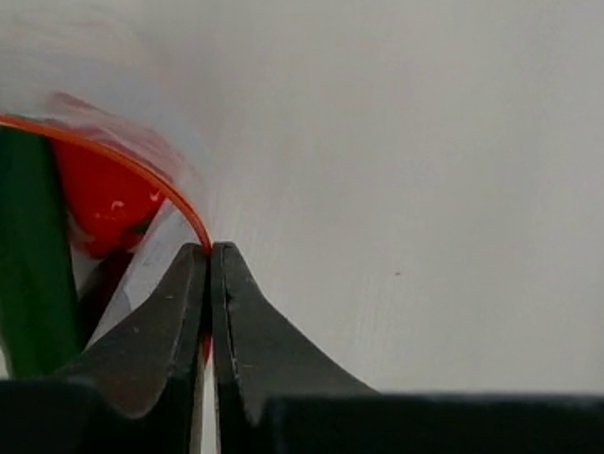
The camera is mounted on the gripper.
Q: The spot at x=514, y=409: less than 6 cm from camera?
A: yep
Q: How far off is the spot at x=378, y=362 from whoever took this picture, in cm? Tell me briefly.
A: In this image, the depth of the spot at x=378, y=362 is roughly 46.2 cm.
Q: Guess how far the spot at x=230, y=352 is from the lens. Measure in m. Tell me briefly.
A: The camera is separated from the spot at x=230, y=352 by 0.089 m.
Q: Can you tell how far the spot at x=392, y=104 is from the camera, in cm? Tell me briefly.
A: The camera is separated from the spot at x=392, y=104 by 45.6 cm.
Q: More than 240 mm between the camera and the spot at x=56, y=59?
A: yep
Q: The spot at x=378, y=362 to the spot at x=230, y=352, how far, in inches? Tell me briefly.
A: The spot at x=230, y=352 lies at a distance from the spot at x=378, y=362 of about 15.2 in.
